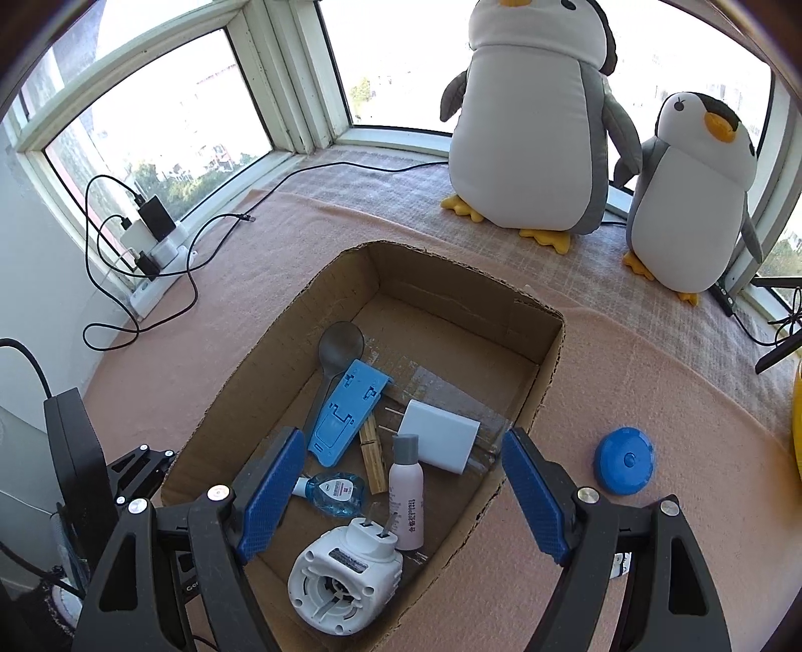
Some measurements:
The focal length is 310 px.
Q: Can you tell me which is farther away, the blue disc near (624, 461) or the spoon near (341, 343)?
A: spoon
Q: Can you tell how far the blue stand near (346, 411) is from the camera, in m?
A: 0.212
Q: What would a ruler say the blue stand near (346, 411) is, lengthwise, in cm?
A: 7.6
